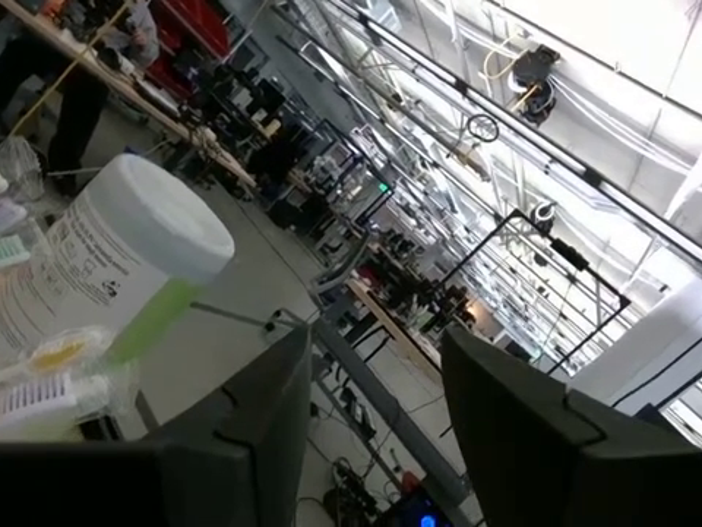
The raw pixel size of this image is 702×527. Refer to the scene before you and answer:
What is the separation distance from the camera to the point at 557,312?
4153 mm

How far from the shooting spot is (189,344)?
2.469 meters

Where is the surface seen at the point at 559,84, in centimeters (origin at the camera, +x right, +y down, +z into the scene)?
(169.2, -146.0, 391.8)

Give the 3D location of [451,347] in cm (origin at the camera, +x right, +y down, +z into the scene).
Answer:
(2.1, 1.7, 9.9)

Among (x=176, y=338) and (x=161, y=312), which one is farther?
(x=176, y=338)

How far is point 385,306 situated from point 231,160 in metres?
1.479

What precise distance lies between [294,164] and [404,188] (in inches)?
48.01

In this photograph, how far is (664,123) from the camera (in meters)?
3.366

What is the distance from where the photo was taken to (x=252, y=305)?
348.5cm

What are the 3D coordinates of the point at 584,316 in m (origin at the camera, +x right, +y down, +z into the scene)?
(1.962, 0.451, 4.055)

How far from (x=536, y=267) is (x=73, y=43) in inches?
147.26

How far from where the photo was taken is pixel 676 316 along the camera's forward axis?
3675mm

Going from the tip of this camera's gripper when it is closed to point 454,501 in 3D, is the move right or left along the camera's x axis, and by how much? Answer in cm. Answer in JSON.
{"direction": "right", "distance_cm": 47.2}

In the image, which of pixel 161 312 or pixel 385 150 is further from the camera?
pixel 385 150

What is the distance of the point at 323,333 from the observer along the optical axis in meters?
2.738

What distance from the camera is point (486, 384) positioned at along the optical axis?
0.269 feet

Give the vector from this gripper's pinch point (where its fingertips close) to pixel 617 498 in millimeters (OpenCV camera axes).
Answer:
(23, 6, -58)

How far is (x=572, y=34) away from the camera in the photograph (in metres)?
3.470

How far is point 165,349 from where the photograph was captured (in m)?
2.262

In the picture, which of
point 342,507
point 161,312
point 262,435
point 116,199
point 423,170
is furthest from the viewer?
point 423,170

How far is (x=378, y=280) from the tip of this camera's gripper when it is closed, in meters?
2.827

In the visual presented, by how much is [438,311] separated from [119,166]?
2716 millimetres

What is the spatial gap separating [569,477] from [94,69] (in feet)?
7.929

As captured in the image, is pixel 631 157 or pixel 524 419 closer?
pixel 524 419

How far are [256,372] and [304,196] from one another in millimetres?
5126

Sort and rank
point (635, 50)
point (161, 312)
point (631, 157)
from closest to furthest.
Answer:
point (161, 312) → point (635, 50) → point (631, 157)

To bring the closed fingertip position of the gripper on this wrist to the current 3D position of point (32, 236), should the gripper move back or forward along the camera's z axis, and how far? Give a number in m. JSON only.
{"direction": "forward", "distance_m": 0.142}
